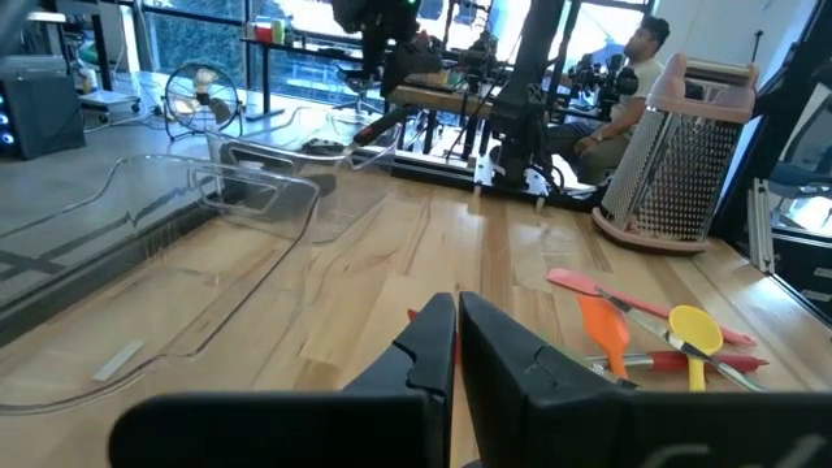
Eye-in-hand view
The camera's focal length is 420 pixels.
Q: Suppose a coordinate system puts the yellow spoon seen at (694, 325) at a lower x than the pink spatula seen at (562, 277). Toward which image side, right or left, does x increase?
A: Left.
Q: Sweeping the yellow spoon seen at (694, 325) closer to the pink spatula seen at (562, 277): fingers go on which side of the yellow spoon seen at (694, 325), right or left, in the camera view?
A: Right.
